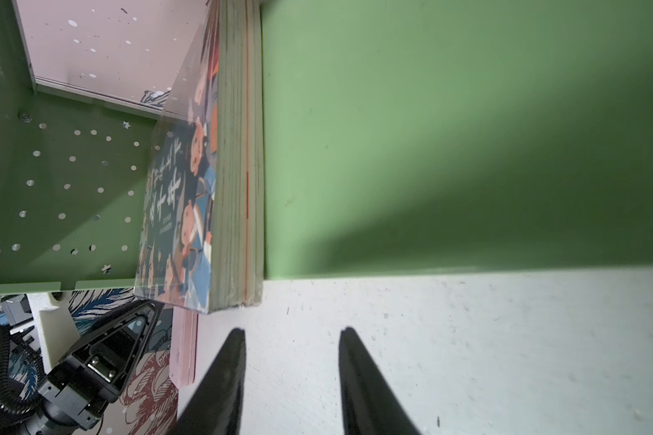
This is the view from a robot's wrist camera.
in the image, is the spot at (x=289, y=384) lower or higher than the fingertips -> lower
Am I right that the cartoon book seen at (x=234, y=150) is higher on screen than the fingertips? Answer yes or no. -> yes
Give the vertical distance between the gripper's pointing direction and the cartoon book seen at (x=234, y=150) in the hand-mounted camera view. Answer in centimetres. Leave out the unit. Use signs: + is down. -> -3.5
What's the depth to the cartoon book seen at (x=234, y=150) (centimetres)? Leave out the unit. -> 14.3
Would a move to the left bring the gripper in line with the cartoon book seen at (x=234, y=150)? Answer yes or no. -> yes
